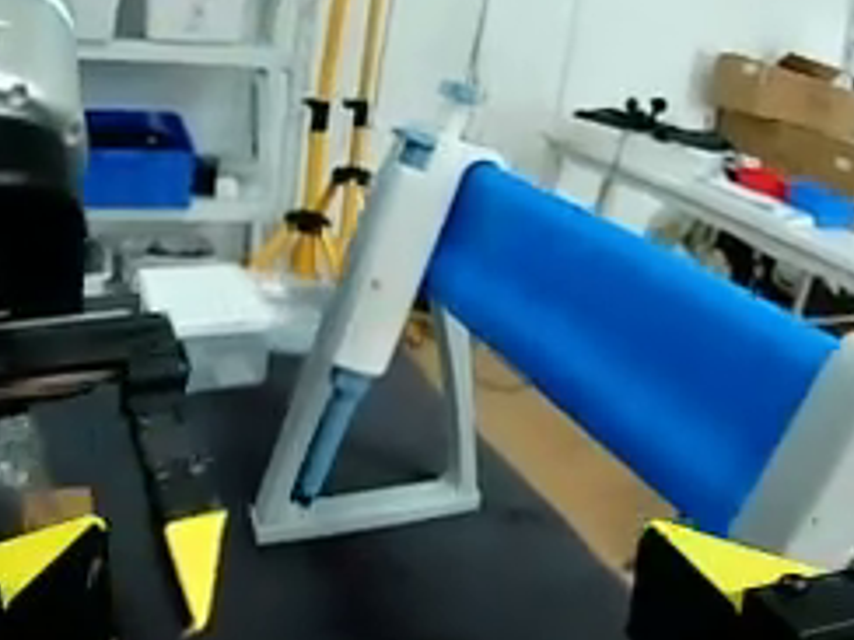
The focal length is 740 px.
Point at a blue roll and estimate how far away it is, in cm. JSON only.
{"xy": [680, 365], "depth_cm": 21.8}
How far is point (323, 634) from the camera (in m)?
0.388
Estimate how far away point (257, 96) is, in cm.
234.7
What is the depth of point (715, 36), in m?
3.082
